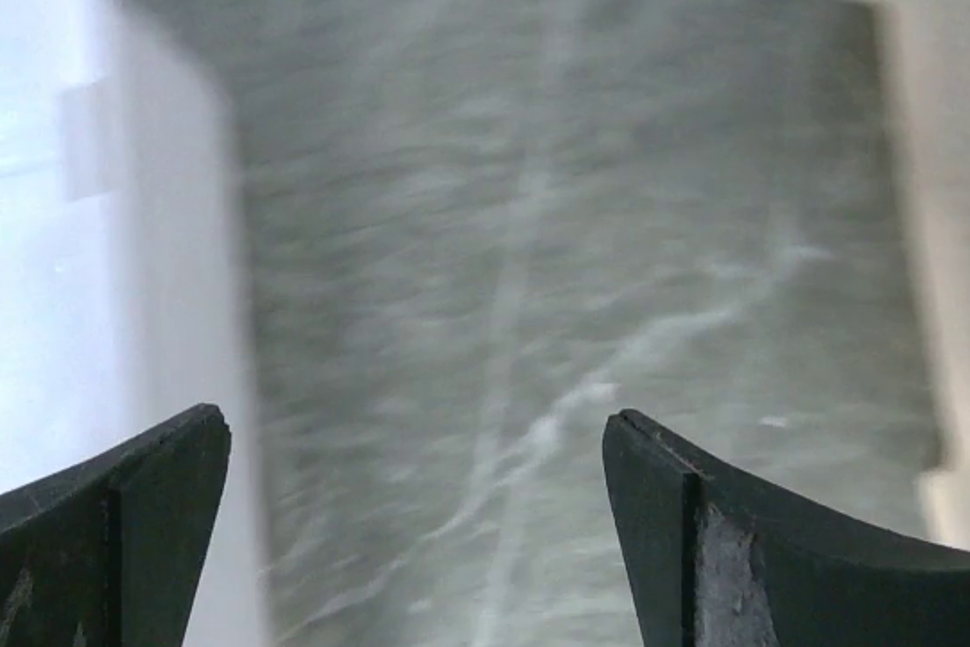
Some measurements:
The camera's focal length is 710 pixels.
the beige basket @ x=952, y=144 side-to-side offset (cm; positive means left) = -22.4
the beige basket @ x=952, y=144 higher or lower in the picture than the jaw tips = higher
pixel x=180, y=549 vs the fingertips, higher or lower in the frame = lower
